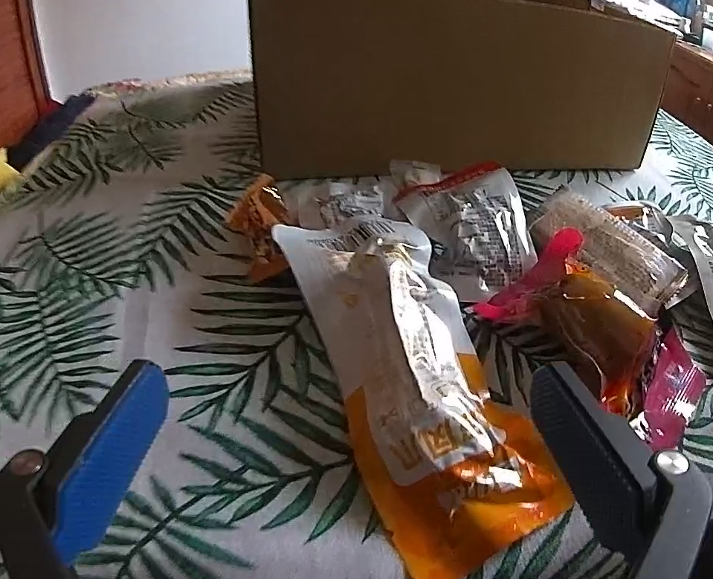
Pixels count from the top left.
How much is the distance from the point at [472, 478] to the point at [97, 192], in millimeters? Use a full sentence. Between the point at [472, 478] and the point at [97, 192], the distance is 285 mm.
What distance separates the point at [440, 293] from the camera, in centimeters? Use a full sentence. The camera sees the point at [440, 293] at a depth of 18.4 cm.
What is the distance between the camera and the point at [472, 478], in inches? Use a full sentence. The estimated depth of the point at [472, 478] from the camera is 5.2 in.
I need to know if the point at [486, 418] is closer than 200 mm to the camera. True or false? true
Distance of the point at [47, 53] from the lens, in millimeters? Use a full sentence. Seen from the camera, the point at [47, 53] lies at a depth of 1610 mm.
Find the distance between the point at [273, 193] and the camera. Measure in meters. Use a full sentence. From where the picture was taken, the point at [273, 193] is about 0.235 m away.
